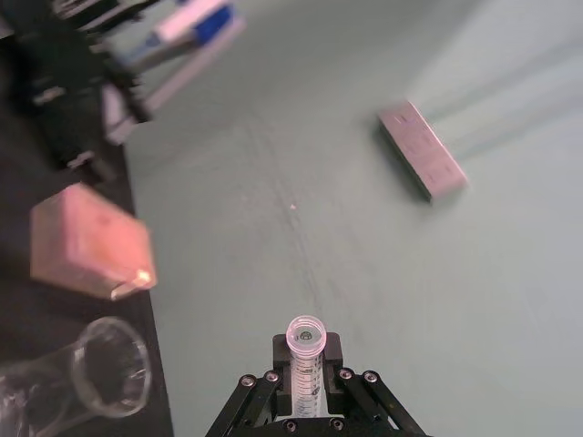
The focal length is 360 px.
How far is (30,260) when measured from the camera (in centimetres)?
32.9

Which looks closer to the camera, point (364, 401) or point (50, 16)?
point (364, 401)

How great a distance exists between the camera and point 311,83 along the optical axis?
1.01m

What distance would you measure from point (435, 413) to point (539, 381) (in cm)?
18.8

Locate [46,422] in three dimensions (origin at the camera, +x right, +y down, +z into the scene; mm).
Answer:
(-110, 92, 160)

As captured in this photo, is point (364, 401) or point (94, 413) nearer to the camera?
point (364, 401)

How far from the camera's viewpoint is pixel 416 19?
3.279ft

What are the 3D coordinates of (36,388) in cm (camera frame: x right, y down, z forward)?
(-11.4, 7.6, 15.9)

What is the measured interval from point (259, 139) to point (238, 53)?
1.157 ft

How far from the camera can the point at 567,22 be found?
2.843 feet

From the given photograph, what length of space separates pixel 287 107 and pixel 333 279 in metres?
0.50

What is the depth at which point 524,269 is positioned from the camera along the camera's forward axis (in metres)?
0.70

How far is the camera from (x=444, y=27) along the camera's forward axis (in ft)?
3.17

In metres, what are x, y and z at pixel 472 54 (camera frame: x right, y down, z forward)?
(0.467, -0.424, 0.911)

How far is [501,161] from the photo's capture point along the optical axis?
0.79 meters

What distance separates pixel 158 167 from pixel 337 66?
0.59 metres

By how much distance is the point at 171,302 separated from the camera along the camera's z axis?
2.882 ft

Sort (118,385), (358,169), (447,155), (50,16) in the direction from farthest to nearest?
(358,169) → (447,155) → (50,16) → (118,385)

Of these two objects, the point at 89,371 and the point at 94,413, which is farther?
the point at 89,371

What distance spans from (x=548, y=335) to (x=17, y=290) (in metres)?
0.80

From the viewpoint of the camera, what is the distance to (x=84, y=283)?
358 mm

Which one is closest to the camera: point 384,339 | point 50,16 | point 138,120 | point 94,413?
point 94,413

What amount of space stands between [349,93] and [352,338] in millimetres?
630
